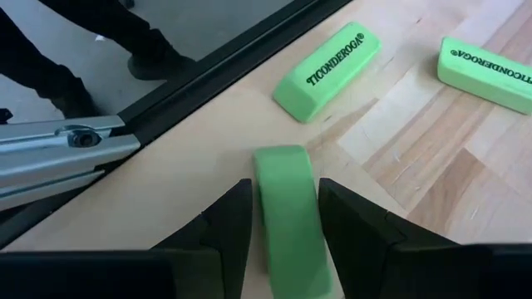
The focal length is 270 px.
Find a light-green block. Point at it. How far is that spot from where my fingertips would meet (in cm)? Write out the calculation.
Where the fingertips would meet: pixel (290, 193), depth ~ 10.9 cm
Light-green block: pixel (300, 272), depth ~ 9.5 cm
Forward = object depth - fingertip depth = 9.5 - 10.9 = -1.4 cm
Right of the fingertips ~ 0.2 cm
Down from the fingertips ~ 2.6 cm
Distance = sqrt(forward**2 + right**2 + down**2) = sqrt((-1.4)**2 + 0.2**2 + 2.6**2) = 3.0 cm
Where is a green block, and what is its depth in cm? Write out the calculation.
Position in the image: (322, 75)
Edges: (311, 54), (343, 87)
Span in pixels = sqrt((343 - 311)**2 + (87 - 54)**2) = 46 px
Actual span ~ 2.1 cm
Distance from the camera = focal length * actual span / span in pixels = 270 * 2.1 / 46 = 12.3 cm
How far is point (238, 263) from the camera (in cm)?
7.7
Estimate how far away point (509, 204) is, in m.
0.121
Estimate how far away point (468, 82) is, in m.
0.135
